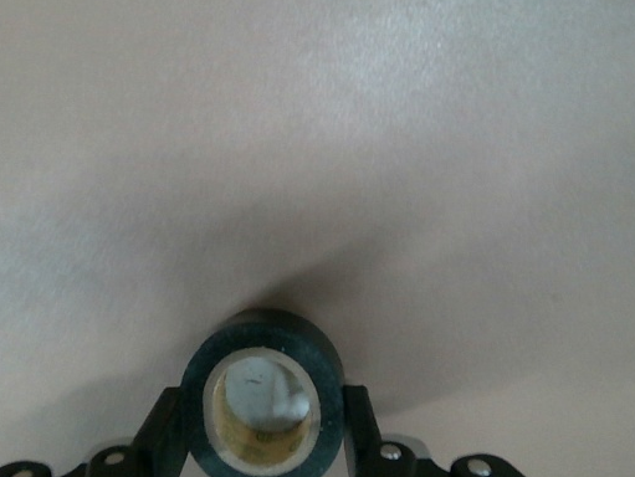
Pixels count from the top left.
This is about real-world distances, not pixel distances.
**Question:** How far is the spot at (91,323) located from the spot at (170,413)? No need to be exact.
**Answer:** The estimated distance from the spot at (170,413) to the spot at (91,323) is 5 centimetres.

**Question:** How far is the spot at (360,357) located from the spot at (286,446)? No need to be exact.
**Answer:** The estimated distance from the spot at (286,446) to the spot at (360,357) is 4 centimetres.

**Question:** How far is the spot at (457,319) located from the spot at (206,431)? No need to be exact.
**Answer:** The estimated distance from the spot at (206,431) to the spot at (457,319) is 9 centimetres.

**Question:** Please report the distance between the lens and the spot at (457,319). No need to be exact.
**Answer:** The image puts the spot at (457,319) at a depth of 16 centimetres.

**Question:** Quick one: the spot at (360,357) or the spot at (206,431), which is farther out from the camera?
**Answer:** Out of the spot at (206,431) and the spot at (360,357), the one further from the camera is the spot at (360,357).

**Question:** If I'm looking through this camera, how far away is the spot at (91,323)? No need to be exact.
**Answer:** The spot at (91,323) has a depth from the camera of 16 centimetres.

